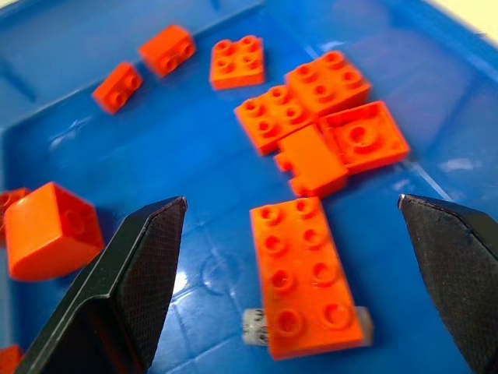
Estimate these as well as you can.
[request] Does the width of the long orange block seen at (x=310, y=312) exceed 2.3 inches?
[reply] no
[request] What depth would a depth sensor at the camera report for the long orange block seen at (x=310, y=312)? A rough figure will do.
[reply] The camera is separated from the long orange block seen at (x=310, y=312) by 4 inches.
